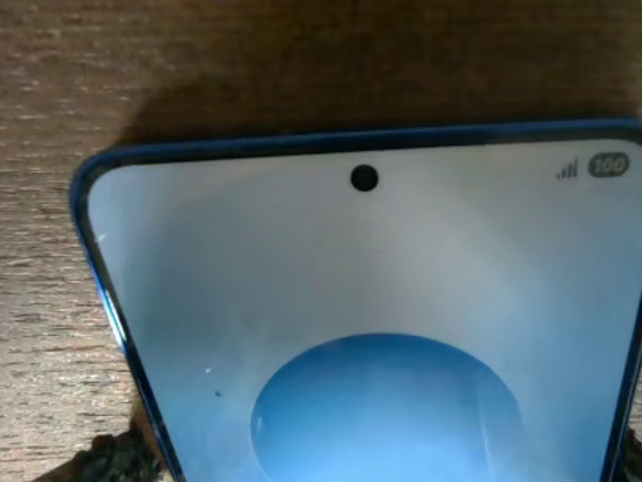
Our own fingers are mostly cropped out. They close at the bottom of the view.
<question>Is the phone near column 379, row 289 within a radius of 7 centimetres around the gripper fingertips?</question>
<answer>yes</answer>
